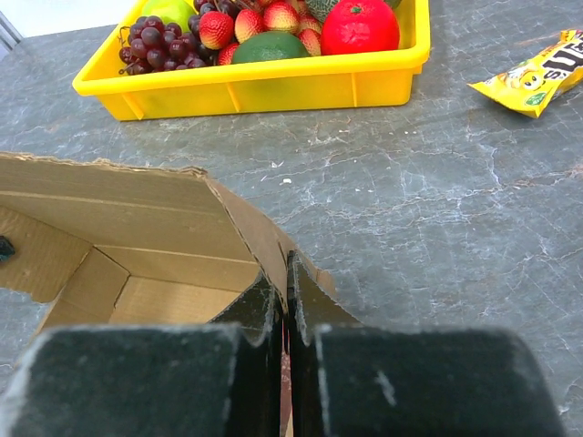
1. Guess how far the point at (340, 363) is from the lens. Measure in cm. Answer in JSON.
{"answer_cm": 3.2}
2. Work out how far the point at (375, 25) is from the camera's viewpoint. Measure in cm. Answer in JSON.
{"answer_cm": 32.0}
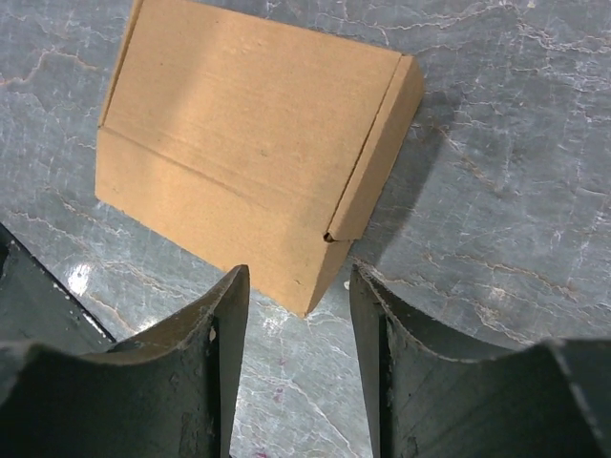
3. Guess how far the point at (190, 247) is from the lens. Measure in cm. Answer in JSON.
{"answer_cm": 21.6}
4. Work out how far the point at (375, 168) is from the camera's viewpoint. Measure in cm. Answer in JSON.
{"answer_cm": 18.3}
